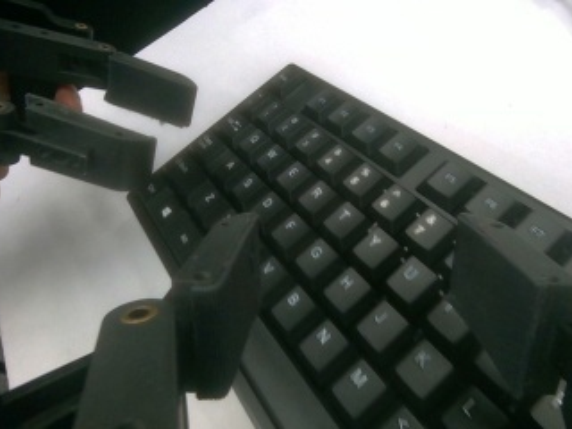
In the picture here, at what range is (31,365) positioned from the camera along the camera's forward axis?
7.95 inches

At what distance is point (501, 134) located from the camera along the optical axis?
0.173m

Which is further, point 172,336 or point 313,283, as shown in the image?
point 313,283

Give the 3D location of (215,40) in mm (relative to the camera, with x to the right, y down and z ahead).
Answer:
(-57, -143, 323)

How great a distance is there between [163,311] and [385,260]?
0.094m

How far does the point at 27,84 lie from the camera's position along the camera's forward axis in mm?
189

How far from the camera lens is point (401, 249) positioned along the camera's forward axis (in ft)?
0.469

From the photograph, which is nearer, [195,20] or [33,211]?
[33,211]

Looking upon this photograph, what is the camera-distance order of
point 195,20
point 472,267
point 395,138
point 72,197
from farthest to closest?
point 195,20, point 72,197, point 395,138, point 472,267

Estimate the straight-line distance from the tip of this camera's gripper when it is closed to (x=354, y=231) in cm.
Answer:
4.4

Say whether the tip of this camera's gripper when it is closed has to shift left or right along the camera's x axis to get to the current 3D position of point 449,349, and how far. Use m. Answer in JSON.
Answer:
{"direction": "right", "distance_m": 0.032}

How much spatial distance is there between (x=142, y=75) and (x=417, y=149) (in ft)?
0.424

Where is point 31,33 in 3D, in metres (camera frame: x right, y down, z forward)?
(-0.107, -0.077, 0.174)

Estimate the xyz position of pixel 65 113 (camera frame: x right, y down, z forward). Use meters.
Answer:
(-0.075, -0.034, 0.139)

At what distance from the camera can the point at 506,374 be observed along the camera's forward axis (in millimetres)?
73

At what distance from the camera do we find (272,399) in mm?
130

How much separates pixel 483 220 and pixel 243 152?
0.141 m

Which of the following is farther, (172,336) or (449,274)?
(449,274)

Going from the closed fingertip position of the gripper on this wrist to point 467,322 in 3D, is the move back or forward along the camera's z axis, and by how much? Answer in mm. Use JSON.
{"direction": "back", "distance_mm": 23}

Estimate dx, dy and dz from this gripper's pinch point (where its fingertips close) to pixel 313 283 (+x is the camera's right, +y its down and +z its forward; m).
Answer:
(-0.008, 0.018, 0.038)

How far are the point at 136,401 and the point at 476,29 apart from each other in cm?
25.3

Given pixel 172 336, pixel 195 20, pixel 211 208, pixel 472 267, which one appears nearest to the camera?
pixel 172 336

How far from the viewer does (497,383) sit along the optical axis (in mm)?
104

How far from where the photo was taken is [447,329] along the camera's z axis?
119 millimetres

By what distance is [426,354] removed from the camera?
4.65 inches

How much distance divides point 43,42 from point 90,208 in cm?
10.9

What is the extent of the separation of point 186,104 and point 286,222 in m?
0.075
